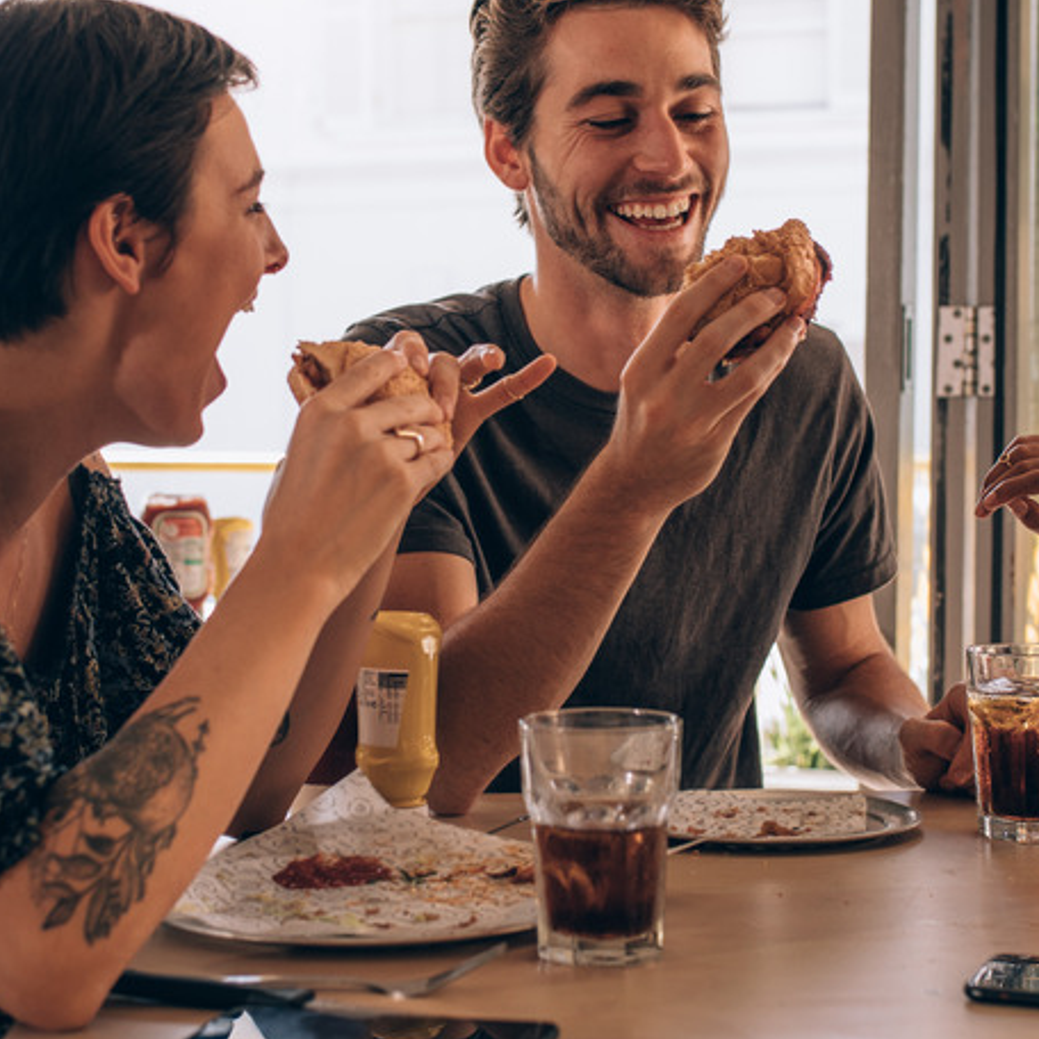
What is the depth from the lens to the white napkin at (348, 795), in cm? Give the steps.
Edges: (287, 818), (427, 807)
Real span across the line of sight ≈ 12.2 cm
Apparent span = √((427 - 287)² + (818 - 807)²) = 140 px
Focal length ≈ 1740 px
Depth = focal length × real span / apparent span = 1740 × 12.2 / 140 = 151.6 cm
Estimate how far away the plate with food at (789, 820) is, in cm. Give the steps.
Edges: (670, 820), (920, 820)
Real span across the line of sight ≈ 21.0 cm
Apparent span = 920 - 670 = 250 px
Depth = focal length × real span / apparent span = 1740 × 21.0 / 250 = 146.2 cm
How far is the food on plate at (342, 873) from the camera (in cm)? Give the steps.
Edges: (274, 874), (396, 874)
Real span across the line of sight ≈ 8.8 cm
Apparent span = 396 - 274 = 122 px
Depth = focal length × real span / apparent span = 1740 × 8.8 / 122 = 125.5 cm
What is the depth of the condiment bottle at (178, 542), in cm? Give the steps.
Edges: (154, 495), (207, 599)
Real span across the line of sight ≈ 22.2 cm
Apparent span = √((207 - 154)² + (599 - 495)²) = 117 px
Depth = focal length × real span / apparent span = 1740 × 22.2 / 117 = 330.2 cm
